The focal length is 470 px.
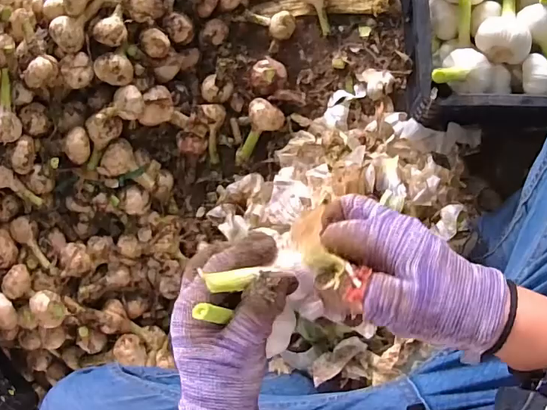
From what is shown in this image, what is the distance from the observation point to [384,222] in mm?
269

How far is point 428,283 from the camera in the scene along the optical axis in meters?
0.244

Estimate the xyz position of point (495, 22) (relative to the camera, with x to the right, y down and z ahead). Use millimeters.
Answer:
(243, -203, 446)

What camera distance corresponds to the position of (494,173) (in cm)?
65.4

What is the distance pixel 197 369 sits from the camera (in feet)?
0.918

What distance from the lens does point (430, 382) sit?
0.380 m

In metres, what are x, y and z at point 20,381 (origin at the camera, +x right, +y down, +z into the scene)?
(-0.456, 0.312, 0.690)

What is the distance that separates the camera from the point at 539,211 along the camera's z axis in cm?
37.3

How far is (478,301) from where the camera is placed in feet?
0.795

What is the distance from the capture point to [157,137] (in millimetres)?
723

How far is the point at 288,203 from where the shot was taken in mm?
555

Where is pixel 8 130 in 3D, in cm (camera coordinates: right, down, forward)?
(-37.4, -9.6, 56.5)
